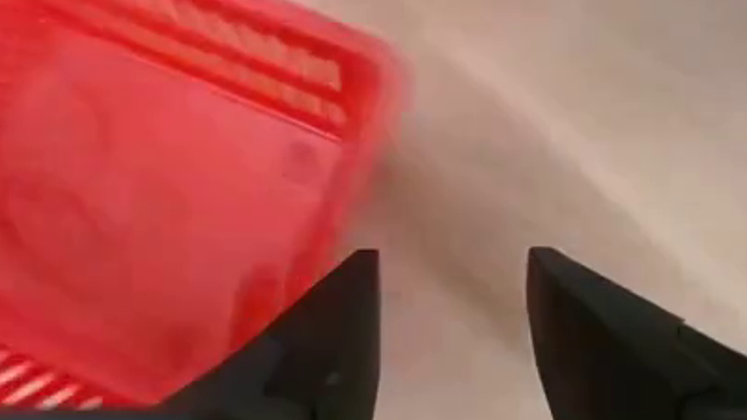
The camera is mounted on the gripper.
Query: Tool tip moves 8 cm along its heading. Still short of the red basket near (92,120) afterwards? Reply YES or NO.
Result: NO
Query: From the jaws, how far left or right is the red basket? Round it.
Result: That's 9 cm to the left.
